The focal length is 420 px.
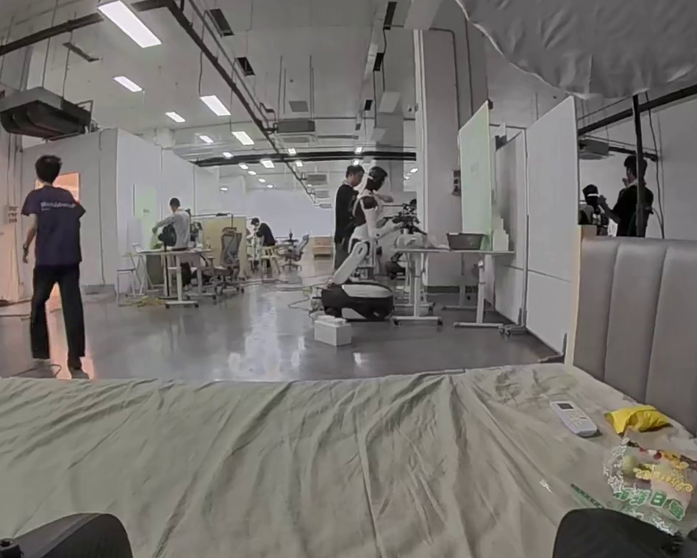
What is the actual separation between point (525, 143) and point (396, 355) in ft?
6.899

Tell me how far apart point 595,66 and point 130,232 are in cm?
741.1

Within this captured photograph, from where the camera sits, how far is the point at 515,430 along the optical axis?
26.74 inches

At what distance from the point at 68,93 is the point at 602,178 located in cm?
1060.7

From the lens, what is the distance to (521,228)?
136.23 inches

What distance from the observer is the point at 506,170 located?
384.4 centimetres

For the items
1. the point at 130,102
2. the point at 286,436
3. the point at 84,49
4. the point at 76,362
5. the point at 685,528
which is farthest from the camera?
the point at 130,102

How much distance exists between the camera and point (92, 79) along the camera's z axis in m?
6.116

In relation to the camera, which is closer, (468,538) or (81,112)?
(468,538)

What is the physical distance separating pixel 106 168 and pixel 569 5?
7.443 m

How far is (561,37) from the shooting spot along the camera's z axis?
37.60 inches

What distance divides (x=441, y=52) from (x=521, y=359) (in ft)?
16.489

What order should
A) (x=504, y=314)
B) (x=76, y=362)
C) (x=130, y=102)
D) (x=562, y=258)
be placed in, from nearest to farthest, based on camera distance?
(x=562, y=258), (x=76, y=362), (x=504, y=314), (x=130, y=102)

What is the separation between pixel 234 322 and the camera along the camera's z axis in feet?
14.198

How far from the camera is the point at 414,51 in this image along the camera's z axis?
6398 millimetres

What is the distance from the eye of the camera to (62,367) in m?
2.773

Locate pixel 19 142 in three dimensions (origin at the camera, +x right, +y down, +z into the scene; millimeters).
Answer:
(-6084, -2737, 5985)

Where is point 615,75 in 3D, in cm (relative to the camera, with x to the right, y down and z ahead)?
(74.1, -59.0, 93.5)

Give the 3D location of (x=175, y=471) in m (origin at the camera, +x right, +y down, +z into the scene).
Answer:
(-0.269, 0.292, 0.561)

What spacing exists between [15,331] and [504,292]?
5.661m

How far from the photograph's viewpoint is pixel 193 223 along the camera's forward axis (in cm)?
644.3

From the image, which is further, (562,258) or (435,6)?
(435,6)

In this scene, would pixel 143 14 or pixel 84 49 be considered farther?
pixel 84 49
